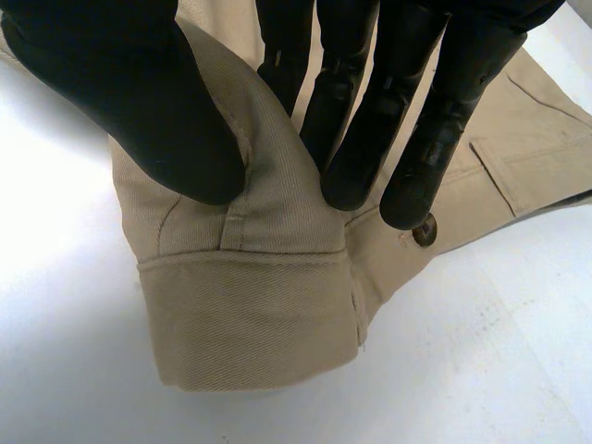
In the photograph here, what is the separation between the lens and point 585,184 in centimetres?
27.0

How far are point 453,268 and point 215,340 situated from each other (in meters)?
0.149

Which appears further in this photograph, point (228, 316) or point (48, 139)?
point (48, 139)

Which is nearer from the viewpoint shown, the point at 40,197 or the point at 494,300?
the point at 40,197

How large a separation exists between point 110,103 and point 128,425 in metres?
0.110

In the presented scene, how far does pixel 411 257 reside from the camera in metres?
0.190

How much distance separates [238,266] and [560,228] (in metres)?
0.261

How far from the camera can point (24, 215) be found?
0.140 metres

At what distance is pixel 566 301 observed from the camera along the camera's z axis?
0.229 m

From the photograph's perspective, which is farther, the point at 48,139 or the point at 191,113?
the point at 48,139

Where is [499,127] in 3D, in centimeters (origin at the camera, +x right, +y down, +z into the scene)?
(15.9, -7.0, 27.7)

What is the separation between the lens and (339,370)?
155 millimetres

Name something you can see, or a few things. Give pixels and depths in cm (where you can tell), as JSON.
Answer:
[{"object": "waistband", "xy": [259, 314], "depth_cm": 11.4}, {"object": "dark button", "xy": [425, 230]}]

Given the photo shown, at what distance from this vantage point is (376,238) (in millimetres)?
180

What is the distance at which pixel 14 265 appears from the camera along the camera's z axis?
13.1 cm

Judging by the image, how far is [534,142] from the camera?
0.279m

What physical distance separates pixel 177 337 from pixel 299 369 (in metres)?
0.041

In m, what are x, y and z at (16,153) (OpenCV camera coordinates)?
(-0.114, -0.027, 0.149)
